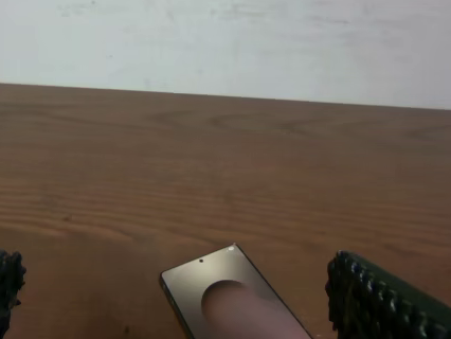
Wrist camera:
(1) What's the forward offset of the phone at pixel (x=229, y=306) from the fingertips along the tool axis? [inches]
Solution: 4.2 inches
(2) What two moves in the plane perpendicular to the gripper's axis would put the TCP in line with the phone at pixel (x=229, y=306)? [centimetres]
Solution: 4.0 centimetres right; 14.6 centimetres down
